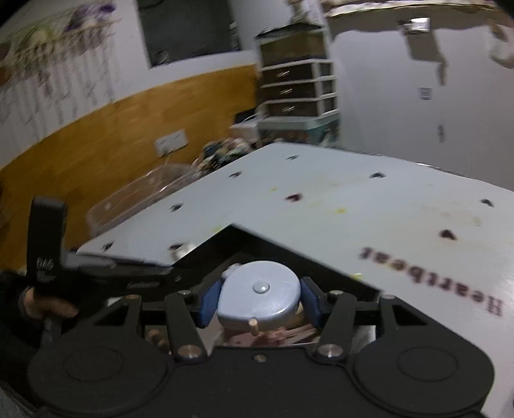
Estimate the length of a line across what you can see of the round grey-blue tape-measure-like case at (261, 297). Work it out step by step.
Real span ≈ 4.2 cm
Opposite edges: (221, 289), (300, 306)
Span in the image = √((300 - 221)² + (306 - 289)²) = 81 px
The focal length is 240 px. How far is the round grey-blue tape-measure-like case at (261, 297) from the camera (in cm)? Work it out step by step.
Depth = focal length · real span / span in the image = 240 · 4.2 / 81 = 12.4 cm
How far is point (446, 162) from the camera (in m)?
0.838
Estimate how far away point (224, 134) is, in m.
1.326
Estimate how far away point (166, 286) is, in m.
0.216
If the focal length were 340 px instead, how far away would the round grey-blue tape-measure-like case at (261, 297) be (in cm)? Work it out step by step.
Depth = focal length · real span / span in the image = 340 · 4.2 / 81 = 17.6 cm
